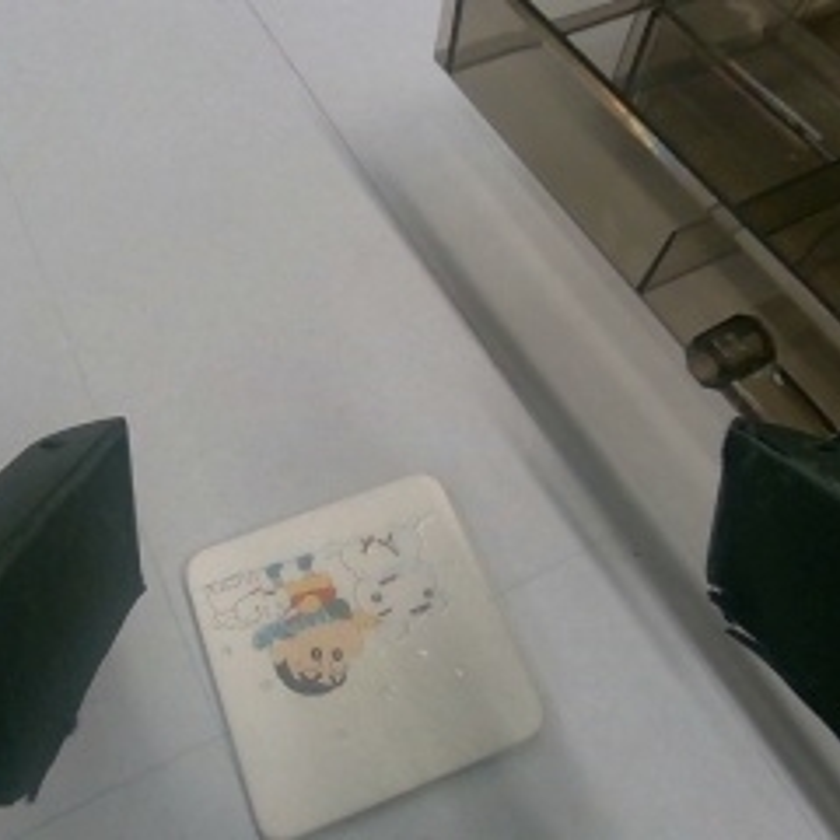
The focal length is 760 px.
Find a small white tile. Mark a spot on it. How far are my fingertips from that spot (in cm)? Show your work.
Where the fingertips would meet: pixel (415, 463), depth ≈ 11.2 cm
Small white tile: pixel (365, 649), depth ≈ 15.2 cm
Ahead = object depth - fingertip depth = 15.2 - 11.2 = 4.0 cm
Right of the fingertips ≈ -0.7 cm
Down from the fingertips ≈ 3.9 cm
Straight-line distance = √(ahead² + right² + down²) = √(4.0² + (-0.7)² + 3.9²) = 5.6 cm
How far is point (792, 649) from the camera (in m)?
0.083
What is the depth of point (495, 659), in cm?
15.1
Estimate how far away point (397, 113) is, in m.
0.224
